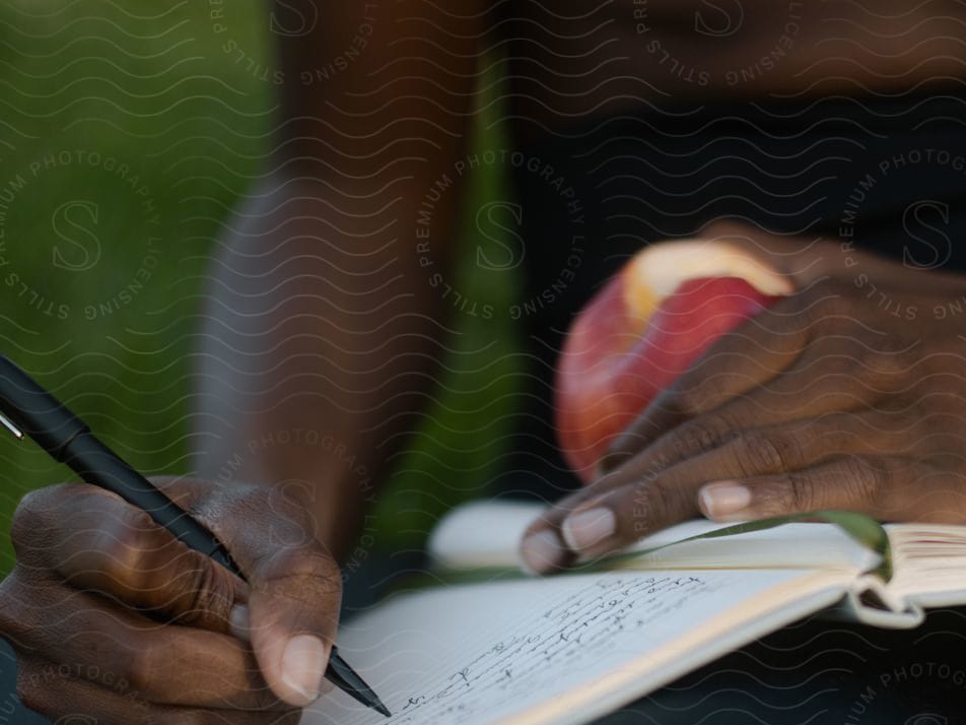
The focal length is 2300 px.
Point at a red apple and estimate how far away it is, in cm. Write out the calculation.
Position in the image: (650, 336)
Endpoints: (555, 431), (740, 248)
Span in the image = sqrt((740 - 555)^2 + (431 - 248)^2) = 260 px
Real span: about 5.3 cm
Distance = focal length * real span / span in the image = 2300 * 5.3 / 260 = 46.9 cm
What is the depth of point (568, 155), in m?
0.517
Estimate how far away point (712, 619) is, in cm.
35.9
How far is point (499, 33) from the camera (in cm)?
52.0
